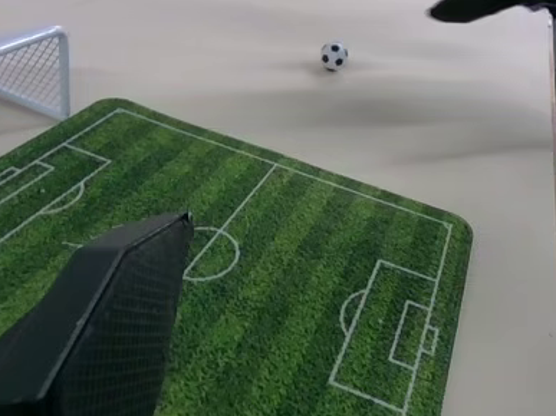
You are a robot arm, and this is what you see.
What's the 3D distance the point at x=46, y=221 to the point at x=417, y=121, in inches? ~9.8 in
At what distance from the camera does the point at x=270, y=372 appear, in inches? ~8.2 in
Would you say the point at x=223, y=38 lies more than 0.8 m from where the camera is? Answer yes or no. no
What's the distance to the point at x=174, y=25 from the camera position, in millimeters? ~482 mm
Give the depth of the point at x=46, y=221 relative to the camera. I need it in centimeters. ~26.2 cm
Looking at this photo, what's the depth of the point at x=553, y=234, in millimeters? ~303 mm
